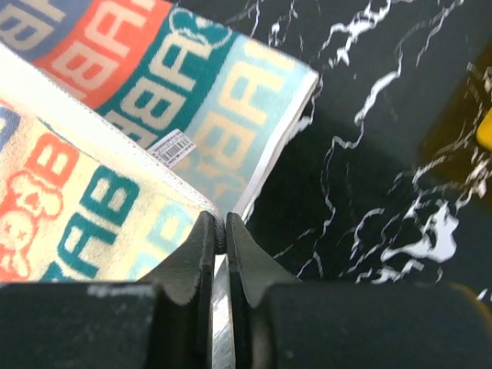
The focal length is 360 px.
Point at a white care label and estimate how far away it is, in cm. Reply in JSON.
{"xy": [175, 145], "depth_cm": 26.0}
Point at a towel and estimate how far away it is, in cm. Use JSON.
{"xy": [206, 97], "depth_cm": 27.0}
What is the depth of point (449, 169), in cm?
25.2
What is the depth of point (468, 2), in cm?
27.1
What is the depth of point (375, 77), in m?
0.269
